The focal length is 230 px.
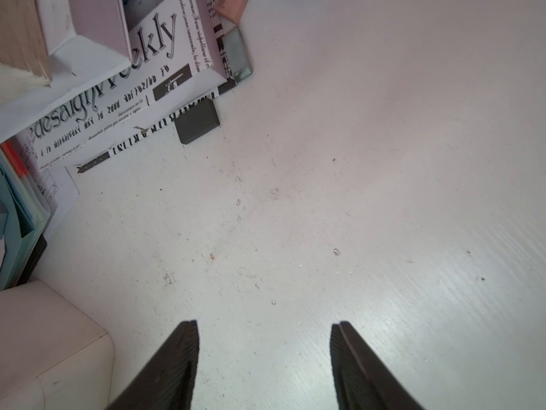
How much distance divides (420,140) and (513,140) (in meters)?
0.053

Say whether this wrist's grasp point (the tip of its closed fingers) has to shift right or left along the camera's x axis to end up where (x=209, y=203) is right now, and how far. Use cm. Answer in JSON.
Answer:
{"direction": "left", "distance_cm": 6.5}

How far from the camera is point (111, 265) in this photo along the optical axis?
295mm

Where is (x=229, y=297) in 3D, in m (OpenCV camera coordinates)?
(-0.046, 0.089, 0.238)

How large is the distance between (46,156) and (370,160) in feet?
1.125

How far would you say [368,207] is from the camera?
0.186 metres

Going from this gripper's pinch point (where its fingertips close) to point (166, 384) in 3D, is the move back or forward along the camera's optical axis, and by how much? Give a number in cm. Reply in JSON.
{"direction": "back", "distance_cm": 2.6}

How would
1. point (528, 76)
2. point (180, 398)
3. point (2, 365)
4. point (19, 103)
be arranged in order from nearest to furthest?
point (180, 398) → point (528, 76) → point (19, 103) → point (2, 365)

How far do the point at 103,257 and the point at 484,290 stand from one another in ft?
1.304

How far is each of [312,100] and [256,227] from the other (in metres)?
0.117

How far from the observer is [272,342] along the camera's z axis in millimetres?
226

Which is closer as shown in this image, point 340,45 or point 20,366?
point 340,45

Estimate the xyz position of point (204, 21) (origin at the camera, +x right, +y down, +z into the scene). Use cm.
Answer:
(-5.6, -13.8, 18.4)

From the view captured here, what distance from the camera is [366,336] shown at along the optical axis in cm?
19.6

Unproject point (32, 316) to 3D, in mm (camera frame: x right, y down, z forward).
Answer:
(-314, 135, 294)

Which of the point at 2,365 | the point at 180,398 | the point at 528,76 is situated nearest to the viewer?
the point at 180,398

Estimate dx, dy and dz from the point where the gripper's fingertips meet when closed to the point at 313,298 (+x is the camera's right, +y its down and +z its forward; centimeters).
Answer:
(3.6, 2.9, 11.3)

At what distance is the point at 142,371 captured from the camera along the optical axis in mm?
68

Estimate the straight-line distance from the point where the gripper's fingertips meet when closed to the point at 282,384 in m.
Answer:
0.174

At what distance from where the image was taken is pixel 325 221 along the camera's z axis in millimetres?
199

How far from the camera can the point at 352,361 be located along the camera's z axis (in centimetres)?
7.8

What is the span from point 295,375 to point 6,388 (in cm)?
28.2

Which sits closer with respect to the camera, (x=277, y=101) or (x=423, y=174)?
(x=423, y=174)

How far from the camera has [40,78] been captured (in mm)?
153

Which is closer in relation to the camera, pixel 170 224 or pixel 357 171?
pixel 357 171

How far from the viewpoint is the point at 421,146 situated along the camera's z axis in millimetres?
171

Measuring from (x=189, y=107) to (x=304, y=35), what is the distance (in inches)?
4.93
